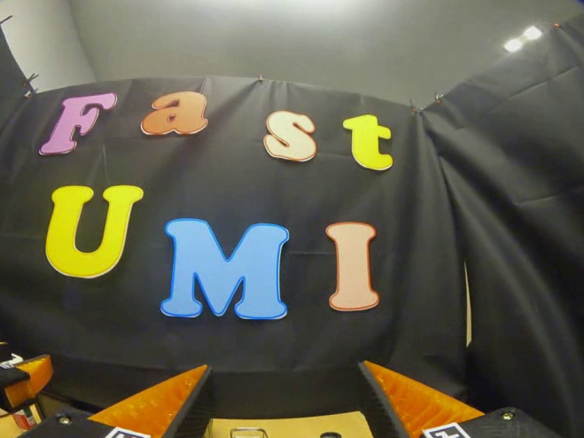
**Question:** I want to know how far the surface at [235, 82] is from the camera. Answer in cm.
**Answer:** About 96.6cm from the camera.

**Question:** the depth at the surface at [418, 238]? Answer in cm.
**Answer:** 84.9cm, roughly.

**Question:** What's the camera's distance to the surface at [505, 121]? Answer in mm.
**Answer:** Depth: 701mm.

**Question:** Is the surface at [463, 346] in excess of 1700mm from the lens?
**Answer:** No

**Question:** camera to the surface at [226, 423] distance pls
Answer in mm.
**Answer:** It's 539mm away.

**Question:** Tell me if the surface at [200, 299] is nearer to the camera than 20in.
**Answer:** No

